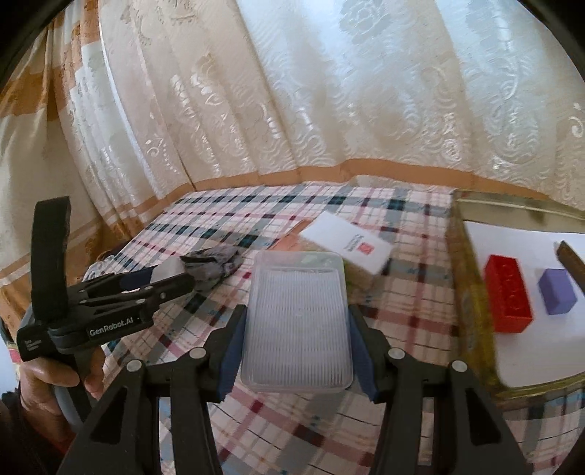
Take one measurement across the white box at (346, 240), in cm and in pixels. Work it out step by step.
True size: about 7.7 cm
Edge pixels: (310, 223), (388, 261)
Size in the image = sqrt((388 - 310)^2 + (261 - 223)^2) = 87 px
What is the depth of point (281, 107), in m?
0.285
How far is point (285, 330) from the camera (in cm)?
10.3
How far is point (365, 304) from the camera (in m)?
0.174
